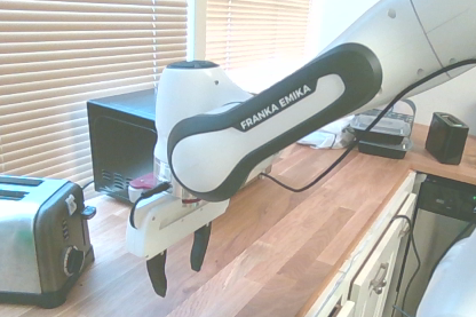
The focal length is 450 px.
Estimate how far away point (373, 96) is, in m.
0.453
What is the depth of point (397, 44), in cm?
44.0
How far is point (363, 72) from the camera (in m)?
0.434
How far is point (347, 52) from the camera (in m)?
0.433
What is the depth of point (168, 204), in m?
0.617
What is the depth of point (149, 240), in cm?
60.5
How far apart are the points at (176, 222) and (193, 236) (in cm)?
10.4
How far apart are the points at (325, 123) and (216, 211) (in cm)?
33.5
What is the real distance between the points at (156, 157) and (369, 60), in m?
0.328
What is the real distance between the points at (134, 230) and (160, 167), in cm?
9.1
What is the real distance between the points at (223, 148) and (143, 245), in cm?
20.8
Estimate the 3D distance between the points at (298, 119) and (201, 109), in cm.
17.3
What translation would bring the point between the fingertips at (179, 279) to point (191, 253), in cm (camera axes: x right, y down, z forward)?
1.6, -4.1, 2.3
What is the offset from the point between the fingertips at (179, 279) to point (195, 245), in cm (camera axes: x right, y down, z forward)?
2.4, -5.6, 1.2
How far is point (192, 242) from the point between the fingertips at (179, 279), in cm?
6.6
